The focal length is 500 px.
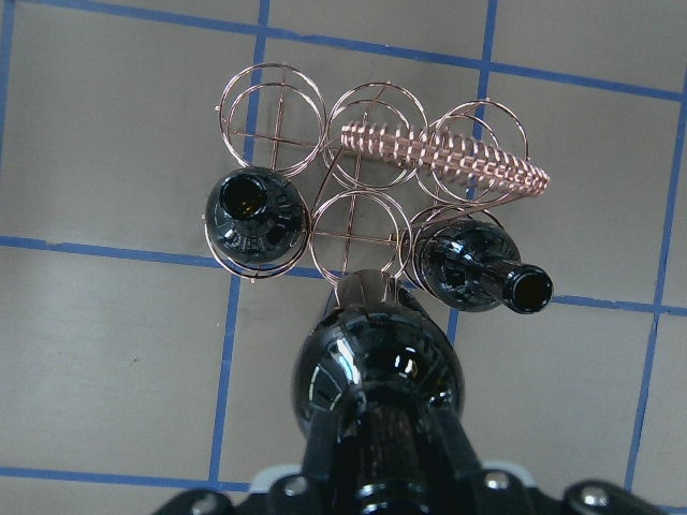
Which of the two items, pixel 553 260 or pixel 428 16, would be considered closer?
pixel 428 16

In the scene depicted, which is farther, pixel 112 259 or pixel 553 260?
pixel 553 260

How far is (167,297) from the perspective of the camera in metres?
0.513

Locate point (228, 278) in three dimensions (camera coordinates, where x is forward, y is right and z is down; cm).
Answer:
(51.7, -12.7, 2.5)

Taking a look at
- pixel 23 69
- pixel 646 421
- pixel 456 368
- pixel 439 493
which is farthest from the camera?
pixel 646 421

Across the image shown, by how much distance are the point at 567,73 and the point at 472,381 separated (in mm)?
352

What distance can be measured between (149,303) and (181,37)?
0.271 metres

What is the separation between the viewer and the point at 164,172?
503 millimetres

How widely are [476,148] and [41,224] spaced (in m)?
0.463

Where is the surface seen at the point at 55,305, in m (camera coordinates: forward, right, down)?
(0.502, -0.299, 0.052)

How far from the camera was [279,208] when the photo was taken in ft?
1.128

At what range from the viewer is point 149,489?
20.74 inches

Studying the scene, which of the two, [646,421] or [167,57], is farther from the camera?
[646,421]

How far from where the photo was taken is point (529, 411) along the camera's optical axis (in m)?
0.561

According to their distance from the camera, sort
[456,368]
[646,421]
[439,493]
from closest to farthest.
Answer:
[439,493], [456,368], [646,421]

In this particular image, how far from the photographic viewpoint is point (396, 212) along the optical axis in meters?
0.529

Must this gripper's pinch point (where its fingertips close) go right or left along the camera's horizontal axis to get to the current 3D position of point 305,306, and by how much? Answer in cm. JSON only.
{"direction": "left", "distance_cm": 5.8}

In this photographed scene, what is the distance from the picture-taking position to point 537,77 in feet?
1.746

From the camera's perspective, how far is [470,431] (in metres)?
0.557

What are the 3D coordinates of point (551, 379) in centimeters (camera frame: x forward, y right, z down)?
(56.1, 22.8, 14.2)

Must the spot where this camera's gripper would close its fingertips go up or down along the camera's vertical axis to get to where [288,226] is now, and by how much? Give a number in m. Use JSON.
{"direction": "up", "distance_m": 0.079}

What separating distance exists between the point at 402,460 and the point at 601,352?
525mm

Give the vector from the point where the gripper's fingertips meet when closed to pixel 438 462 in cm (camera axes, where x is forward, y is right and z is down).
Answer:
(-3.5, 1.1, -0.8)

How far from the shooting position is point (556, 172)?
54.2cm

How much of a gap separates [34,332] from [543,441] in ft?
1.844

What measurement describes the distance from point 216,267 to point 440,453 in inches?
16.56

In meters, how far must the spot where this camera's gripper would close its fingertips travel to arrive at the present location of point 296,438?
0.409
